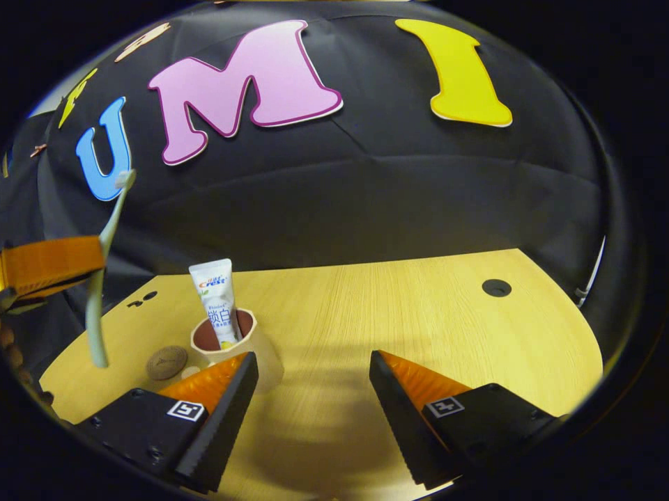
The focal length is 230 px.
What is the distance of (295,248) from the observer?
18.28 inches

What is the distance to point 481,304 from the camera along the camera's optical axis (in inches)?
10.36

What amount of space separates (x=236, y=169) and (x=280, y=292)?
0.275m

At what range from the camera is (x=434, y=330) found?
245mm

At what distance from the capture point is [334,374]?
21.0 centimetres

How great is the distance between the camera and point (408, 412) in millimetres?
68

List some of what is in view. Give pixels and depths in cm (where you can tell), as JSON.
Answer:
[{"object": "round brown coaster", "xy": [166, 362], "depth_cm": 23.3}, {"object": "white toothpaste tube", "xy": [218, 299], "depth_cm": 17.8}, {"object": "beige cup", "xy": [242, 348]}, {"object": "wooden desk", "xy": [420, 327], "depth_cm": 25.6}]

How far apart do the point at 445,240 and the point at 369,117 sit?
0.958 ft

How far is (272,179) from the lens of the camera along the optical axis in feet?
1.189

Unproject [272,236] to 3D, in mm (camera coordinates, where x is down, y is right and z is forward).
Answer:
(-34, -128, 447)

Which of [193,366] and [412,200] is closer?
[193,366]

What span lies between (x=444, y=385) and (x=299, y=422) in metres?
0.155

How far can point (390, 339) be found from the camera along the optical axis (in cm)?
24.9

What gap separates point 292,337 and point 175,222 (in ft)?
1.368

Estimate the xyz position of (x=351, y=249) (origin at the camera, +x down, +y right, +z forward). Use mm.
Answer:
(-2, 35, 453)

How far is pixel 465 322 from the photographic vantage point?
241mm

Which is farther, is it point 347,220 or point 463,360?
point 347,220

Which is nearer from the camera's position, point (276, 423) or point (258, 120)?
point (276, 423)
